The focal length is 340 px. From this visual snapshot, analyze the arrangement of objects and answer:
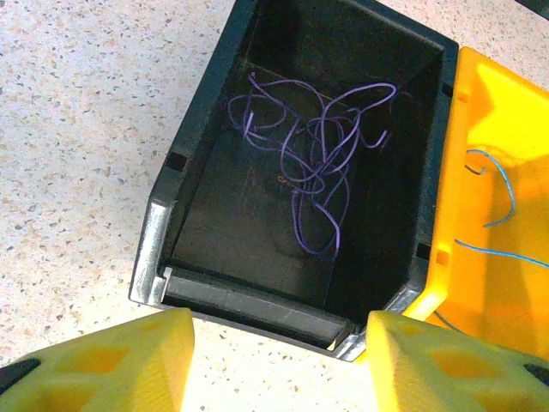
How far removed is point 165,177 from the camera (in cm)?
12.4

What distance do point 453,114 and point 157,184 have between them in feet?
0.49

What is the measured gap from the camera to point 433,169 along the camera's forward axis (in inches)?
6.30

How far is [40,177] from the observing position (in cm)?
18.4

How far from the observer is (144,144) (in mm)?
203

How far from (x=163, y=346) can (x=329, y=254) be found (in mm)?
157

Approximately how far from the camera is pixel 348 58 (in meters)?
0.20

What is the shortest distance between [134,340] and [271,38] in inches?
7.51

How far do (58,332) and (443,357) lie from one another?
18.0 centimetres

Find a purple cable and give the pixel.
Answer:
(319, 168)

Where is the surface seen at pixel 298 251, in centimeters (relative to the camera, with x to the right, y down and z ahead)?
(1.5, 2.9, 21.1)

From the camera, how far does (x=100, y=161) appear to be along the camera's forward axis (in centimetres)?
19.4

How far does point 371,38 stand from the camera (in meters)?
0.19

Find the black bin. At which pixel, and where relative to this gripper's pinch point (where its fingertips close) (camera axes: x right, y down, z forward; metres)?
[172, 215], offset (-0.041, -0.030, 0.036)

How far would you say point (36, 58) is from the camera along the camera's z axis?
19.7 cm

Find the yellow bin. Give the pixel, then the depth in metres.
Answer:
[480,103], 0.206 metres

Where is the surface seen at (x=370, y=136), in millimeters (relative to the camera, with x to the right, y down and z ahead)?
(66, -47, 231)

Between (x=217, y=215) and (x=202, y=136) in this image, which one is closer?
(x=202, y=136)

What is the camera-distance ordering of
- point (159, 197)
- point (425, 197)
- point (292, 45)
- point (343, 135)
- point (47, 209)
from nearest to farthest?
point (159, 197) < point (425, 197) < point (47, 209) < point (292, 45) < point (343, 135)

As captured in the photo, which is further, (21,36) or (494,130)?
(494,130)
